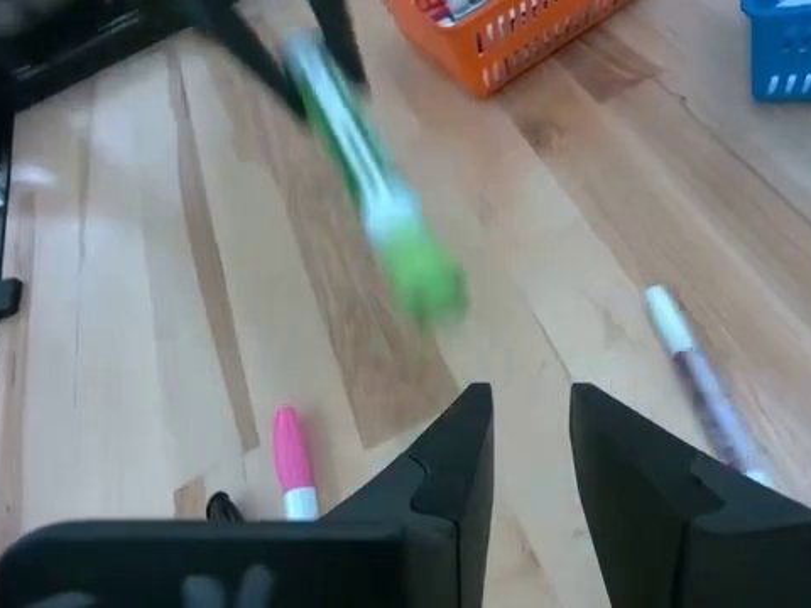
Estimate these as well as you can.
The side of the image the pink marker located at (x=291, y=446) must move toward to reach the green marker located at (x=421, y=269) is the right.
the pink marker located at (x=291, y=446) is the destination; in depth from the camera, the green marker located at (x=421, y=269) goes farther
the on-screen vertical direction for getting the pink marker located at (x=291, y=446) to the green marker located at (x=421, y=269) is up
